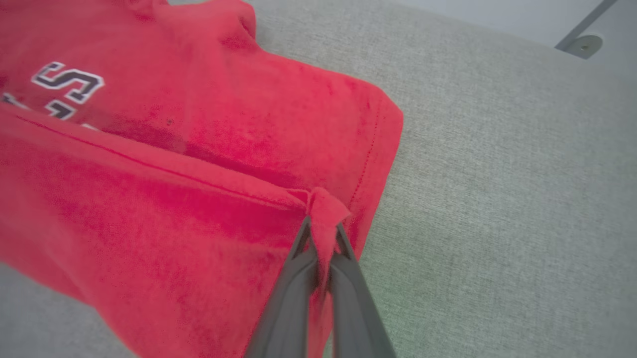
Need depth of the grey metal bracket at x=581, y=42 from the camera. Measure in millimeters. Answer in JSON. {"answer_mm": 356}
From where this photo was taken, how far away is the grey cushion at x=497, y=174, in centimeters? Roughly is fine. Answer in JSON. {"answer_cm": 17}
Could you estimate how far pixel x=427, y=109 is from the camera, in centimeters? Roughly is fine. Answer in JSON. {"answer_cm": 18}
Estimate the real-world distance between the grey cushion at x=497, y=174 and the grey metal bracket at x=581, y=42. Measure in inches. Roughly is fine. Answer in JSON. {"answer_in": 16}
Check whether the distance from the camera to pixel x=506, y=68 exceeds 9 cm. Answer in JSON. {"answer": true}
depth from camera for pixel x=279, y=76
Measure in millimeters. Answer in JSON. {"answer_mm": 169}
